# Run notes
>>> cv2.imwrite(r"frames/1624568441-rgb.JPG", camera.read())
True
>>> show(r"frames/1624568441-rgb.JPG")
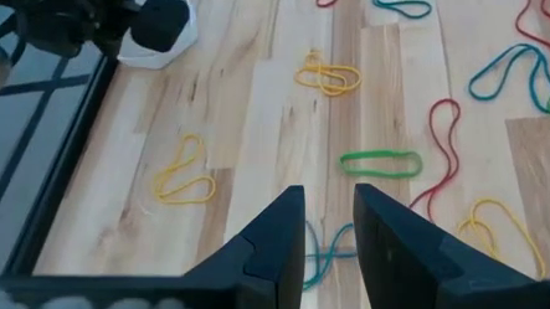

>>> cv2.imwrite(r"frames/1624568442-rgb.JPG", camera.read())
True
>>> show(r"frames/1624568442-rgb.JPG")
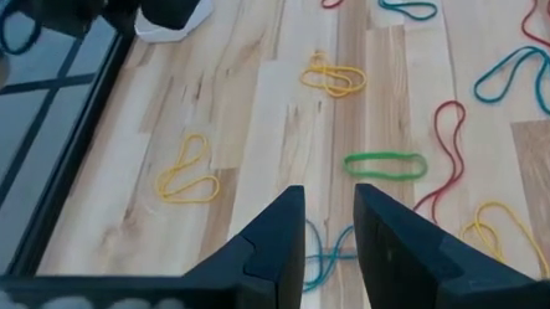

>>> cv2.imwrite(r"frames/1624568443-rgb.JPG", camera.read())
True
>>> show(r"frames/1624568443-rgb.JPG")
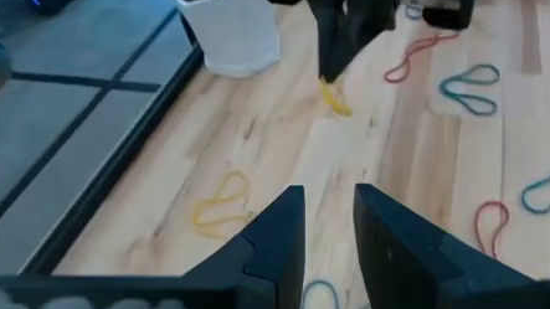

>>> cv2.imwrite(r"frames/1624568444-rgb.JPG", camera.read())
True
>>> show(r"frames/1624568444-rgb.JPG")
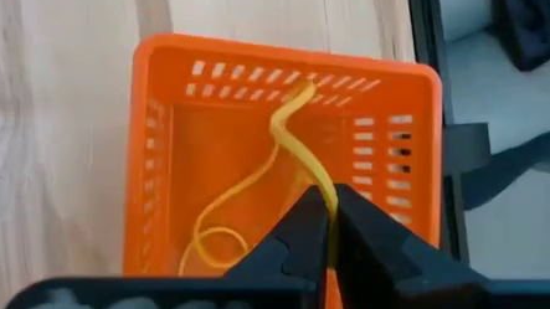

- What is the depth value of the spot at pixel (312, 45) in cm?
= 19.9
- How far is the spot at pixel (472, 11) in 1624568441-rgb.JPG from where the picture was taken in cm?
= 42.2
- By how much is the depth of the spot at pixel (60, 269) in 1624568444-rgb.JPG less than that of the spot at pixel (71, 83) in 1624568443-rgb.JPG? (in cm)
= 217.7
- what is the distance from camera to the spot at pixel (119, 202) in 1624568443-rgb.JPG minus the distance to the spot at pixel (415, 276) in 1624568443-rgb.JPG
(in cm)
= 43.9
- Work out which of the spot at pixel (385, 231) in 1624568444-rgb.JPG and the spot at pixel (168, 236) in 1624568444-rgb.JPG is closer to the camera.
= spot at pixel (385, 231) in 1624568444-rgb.JPG
